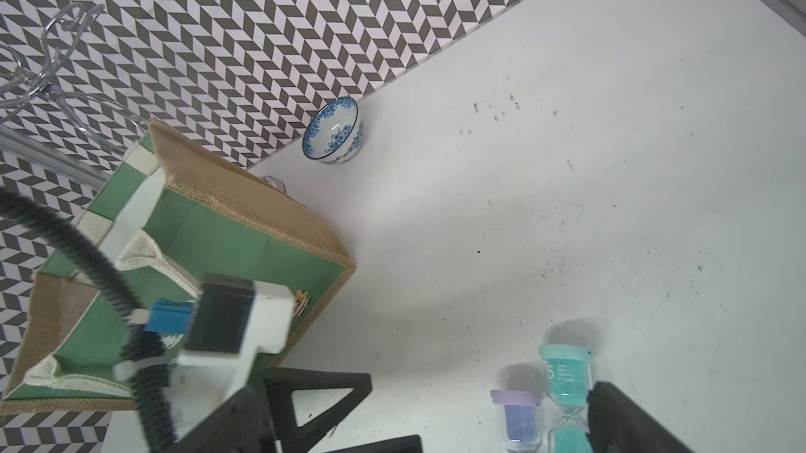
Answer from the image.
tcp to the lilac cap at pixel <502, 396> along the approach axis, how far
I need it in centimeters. 13 cm
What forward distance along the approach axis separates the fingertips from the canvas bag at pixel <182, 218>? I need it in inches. 8 in
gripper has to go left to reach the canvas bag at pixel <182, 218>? yes
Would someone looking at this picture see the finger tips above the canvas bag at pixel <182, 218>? no
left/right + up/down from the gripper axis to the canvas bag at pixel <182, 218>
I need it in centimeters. 21 cm left and 5 cm down
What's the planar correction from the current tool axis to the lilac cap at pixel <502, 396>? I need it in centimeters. 9 cm right and 17 cm down
